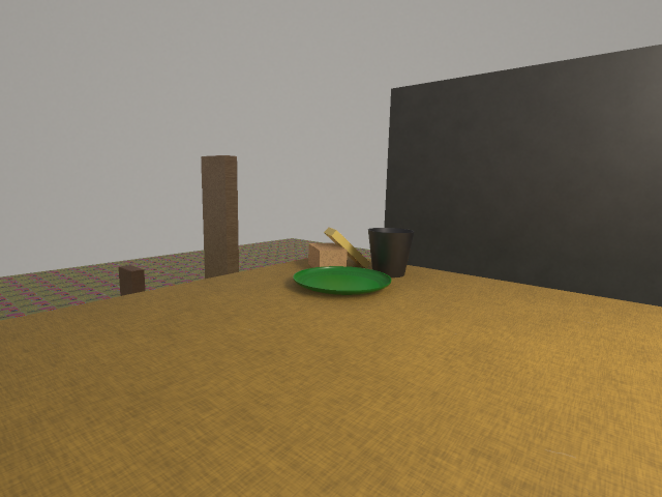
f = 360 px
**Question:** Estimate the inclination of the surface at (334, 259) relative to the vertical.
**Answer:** 0 degrees.

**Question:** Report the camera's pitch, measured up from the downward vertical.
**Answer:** 80 degrees.

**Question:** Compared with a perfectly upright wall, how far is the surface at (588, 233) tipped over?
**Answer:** 0 degrees.

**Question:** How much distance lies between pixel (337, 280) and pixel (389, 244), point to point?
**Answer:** 115 mm.

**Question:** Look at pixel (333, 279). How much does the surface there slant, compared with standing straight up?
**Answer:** 89 degrees.

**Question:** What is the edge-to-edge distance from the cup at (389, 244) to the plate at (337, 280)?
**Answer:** 20 mm.

